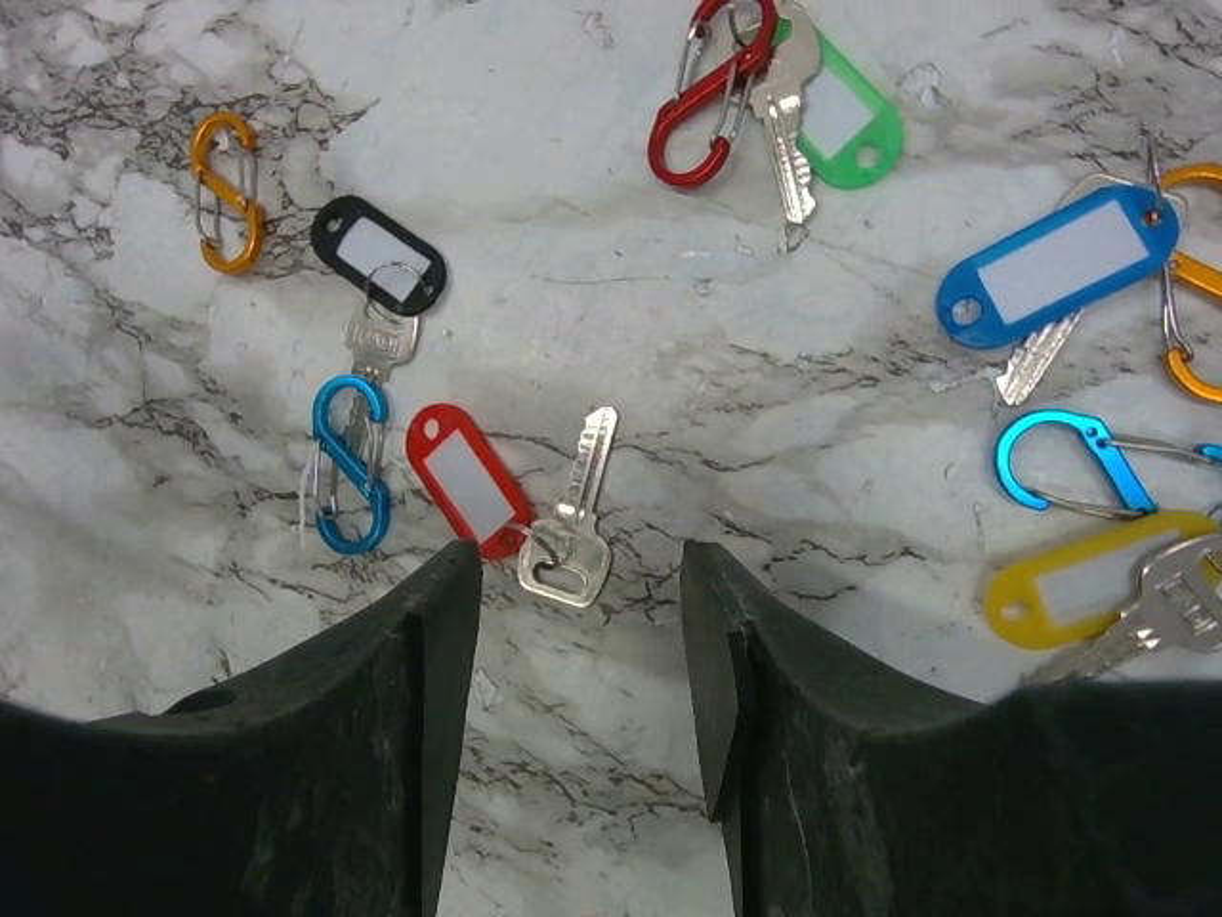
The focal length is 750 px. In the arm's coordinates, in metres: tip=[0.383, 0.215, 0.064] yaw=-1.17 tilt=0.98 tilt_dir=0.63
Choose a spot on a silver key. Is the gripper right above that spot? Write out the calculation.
Silver key: at (566, 543)
Where the gripper would land: (643, 543)
Offset right in the picture ≈ -0.021 m
Offset up in the picture ≈ 0.000 m
Picture right, in the arm's axes = (cos(yaw), sin(yaw)) = (cos(-1.17), sin(-1.17)) = (0.390, -0.921)
Picture up, in the arm's axes = (-sin(yaw), cos(yaw)) = (0.921, 0.390)
Move = offset right * picture right + offset up * picture up = -0.021 * (0.390, -0.921) + 0.000 * (0.921, 0.390) = (-0.008, 0.019) m
Target = tip + move = (0.383, 0.215) + (-0.008, 0.019) = (0.375, 0.234) m
Length of the move = sqrt((-0.008)^2 + 0.019^2) = 0.021 m
Lined up (within 0.02 m)? 0.021 >= 0.02, so no
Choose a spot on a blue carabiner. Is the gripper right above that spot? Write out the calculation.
Blue carabiner: at (350, 463)
Where the gripper would land: (643, 543)
Offset right in the picture ≈ -0.085 m
Offset up in the picture ≈ 0.022 m
Picture right, in the arm's axes = (cos(yaw), sin(yaw)) = (cos(-1.17), sin(-1.17)) = (0.390, -0.921)
Picture up, in the arm's axes = (-sin(yaw), cos(yaw)) = (0.921, 0.390)
Move = offset right * picture right + offset up * picture up = -0.085 * (0.390, -0.921) + 0.022 * (0.921, 0.390) = (-0.013, 0.087) m
Target = tip + move = (0.383, 0.215) + (-0.013, 0.087) = (0.370, 0.302) m
Length of the move = sqrt((-0.013)^2 + 0.087^2) = 0.088 m
Lined up (within 0.02 m)? 0.088 >= 0.02, so no
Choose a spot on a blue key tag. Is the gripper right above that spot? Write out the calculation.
Blue key tag: at (1093, 247)
Where the gripper would land: (643, 543)
Offset right in the picture ≈ 0.103 m
Offset up in the picture ≈ 0.064 m
Picture right, in the arm's axes = (cos(yaw), sin(yaw)) = (cos(-1.17), sin(-1.17)) = (0.390, -0.921)
Picture up, in the arm's axes = (-sin(yaw), cos(yaw)) = (0.921, 0.390)
Move = offset right * picture right + offset up * picture up = 0.103 * (0.390, -0.921) + 0.064 * (0.921, 0.390) = (0.099, -0.070) m
Target = tip + move = (0.383, 0.215) + (0.099, -0.070) = (0.482, 0.145) m
Length of the move = sqrt(0.099^2 + (-0.070)^2) = 0.121 m
Lined up (within 0.02 m)? 0.121 >= 0.02, so no
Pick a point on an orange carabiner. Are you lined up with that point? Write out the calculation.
Orange carabiner: at (239, 199)
Where the gripper would land: (643, 543)
Offset right in the picture ≈ -0.124 m
Offset up in the picture ≈ 0.104 m
Picture right, in the arm's axes = (cos(yaw), sin(yaw)) = (cos(-1.17), sin(-1.17)) = (0.390, -0.921)
Picture up, in the arm's axes = (-sin(yaw), cos(yaw)) = (0.921, 0.390)
Move = offset right * picture right + offset up * picture up = -0.124 * (0.390, -0.921) + 0.104 * (0.921, 0.390) = (0.047, 0.155) m
Target = tip + move = (0.383, 0.215) + (0.047, 0.155) = (0.430, 0.370) m
Length of the move = sqrt(0.047^2 + 0.155^2) = 0.162 m
Lined up (within 0.02 m)? 0.162 >= 0.02, so no
